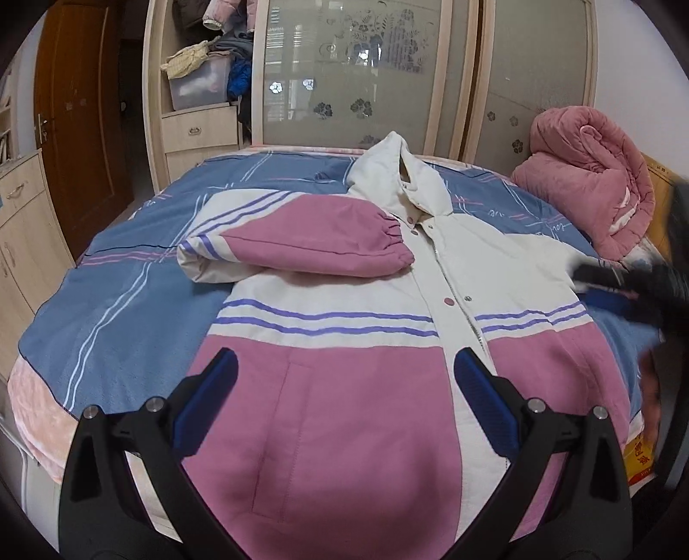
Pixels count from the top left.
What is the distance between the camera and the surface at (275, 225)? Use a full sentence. The depth at the surface at (275, 225) is 31.9 centimetres.
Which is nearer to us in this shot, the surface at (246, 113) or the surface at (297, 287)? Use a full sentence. Of the surface at (246, 113) and the surface at (297, 287), the lower depth value goes to the surface at (297, 287).
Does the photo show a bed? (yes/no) yes
